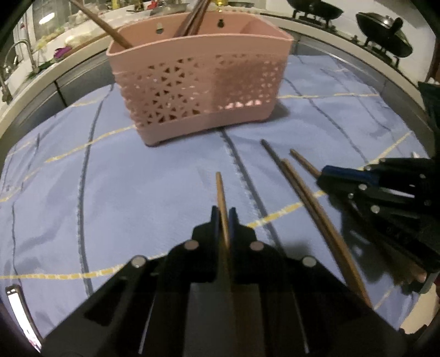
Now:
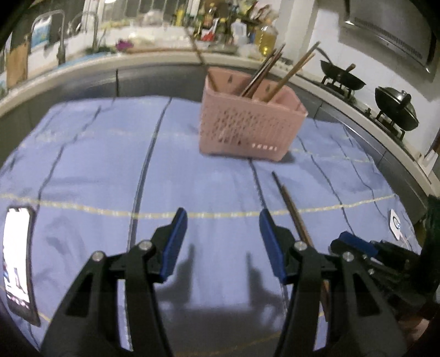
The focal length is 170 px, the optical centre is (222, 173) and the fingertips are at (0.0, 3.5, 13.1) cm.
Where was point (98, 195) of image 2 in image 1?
[51, 254]
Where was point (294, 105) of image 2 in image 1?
[270, 32]
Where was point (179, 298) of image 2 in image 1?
out of view
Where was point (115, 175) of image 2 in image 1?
[59, 220]
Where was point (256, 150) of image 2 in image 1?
[226, 113]
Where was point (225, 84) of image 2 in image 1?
[153, 37]
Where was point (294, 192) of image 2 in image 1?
[303, 164]
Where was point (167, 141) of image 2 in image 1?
[104, 144]
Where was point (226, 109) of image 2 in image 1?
[151, 67]
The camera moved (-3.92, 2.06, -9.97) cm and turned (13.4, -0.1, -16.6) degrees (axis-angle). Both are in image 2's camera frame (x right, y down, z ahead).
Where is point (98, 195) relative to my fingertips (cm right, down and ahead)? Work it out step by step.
Match in image 1: (51, 254)
Lens distortion: too large to triangulate
Depth: about 17.0 cm
Right of the camera: about -15.6 cm
Down from the camera: about 2.7 cm
From the fingertips = (right, down, depth) - fingertips = (-15.6, 2.7, 17.0) - (0.0, 3.5, 13.1) = (-15.6, -0.8, 3.9) cm
If I closed now, would that point be between the fingertips? no
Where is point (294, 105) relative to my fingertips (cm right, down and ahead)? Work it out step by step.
Match in image 1: (270, 32)
Lens distortion: too large to triangulate
Depth: about 26.7 cm
Right of the camera: about 12.8 cm
Down from the camera: about -12.2 cm
From the fingertips = (right, down, depth) - fingertips = (12.8, -12.2, 26.7) - (0.0, 3.5, 13.1) = (12.8, -15.7, 13.6) cm
If I closed now, would that point be between the fingertips? no
